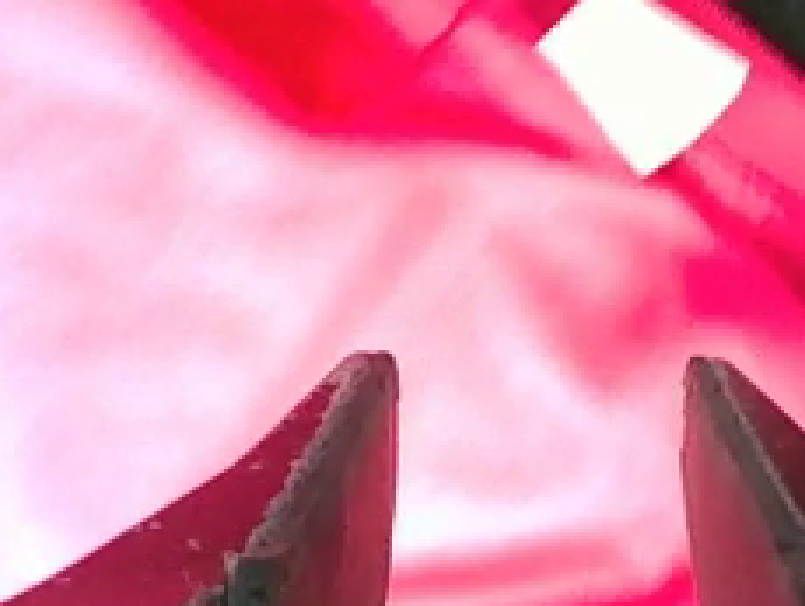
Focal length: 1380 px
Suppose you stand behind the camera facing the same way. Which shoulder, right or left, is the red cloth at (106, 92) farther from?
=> Right.
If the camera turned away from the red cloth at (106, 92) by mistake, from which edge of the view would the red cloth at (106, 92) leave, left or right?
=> Left.
